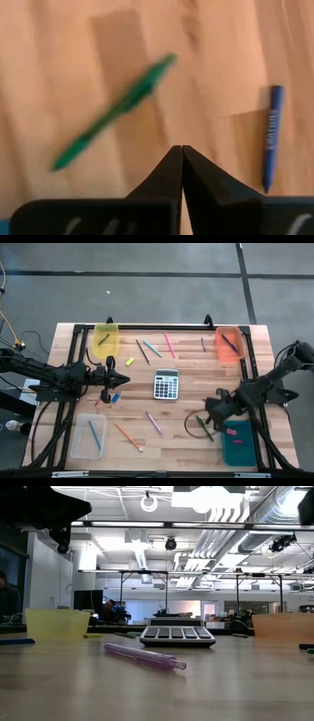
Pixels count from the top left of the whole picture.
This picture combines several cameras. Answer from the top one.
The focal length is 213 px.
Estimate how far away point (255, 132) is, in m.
0.167
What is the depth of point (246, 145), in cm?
16.9
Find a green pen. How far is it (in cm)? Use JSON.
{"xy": [114, 112], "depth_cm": 17.5}
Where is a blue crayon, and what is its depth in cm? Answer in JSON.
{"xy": [272, 136], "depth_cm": 16.5}
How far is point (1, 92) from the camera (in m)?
0.183
